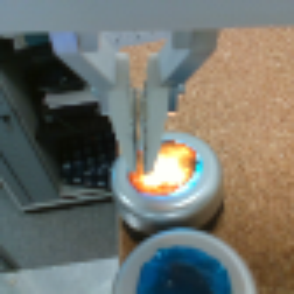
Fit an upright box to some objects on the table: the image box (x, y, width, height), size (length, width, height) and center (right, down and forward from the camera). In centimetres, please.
- silver metal burner: [112, 133, 112, 101], [6.4, 5.8, 4.0], [1.4, 2.9, 22.7] cm

